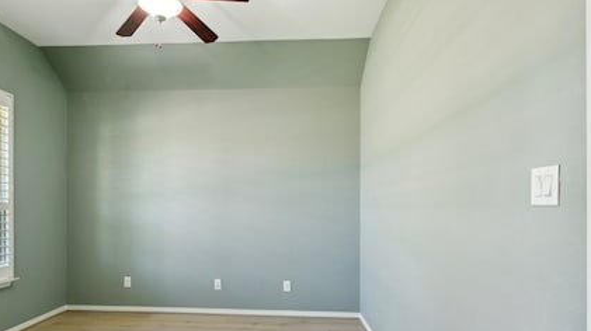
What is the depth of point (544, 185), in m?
1.062
